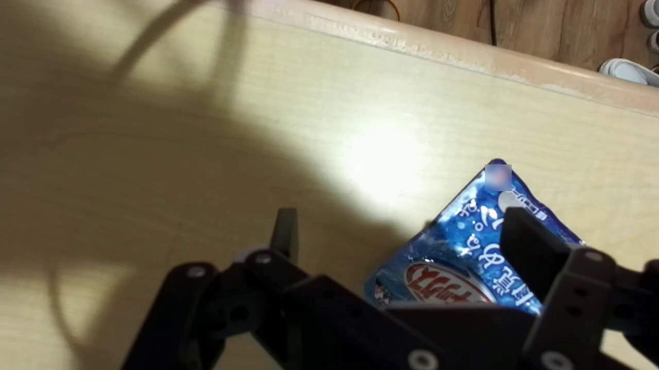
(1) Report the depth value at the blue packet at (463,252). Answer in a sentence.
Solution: It's about 23.6 cm away.
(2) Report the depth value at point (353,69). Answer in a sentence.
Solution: It's about 24.3 cm away.
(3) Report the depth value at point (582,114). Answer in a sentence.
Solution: It's about 24.4 cm away.
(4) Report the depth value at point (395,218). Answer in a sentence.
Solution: It's about 23.9 cm away.
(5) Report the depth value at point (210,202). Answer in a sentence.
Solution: It's about 23.6 cm away.
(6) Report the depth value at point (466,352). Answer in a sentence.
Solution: It's about 8.2 cm away.
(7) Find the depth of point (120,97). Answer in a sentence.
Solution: It's roughly 23.8 cm from the lens.
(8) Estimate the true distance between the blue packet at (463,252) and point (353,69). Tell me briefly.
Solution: Just about 13.5 cm.
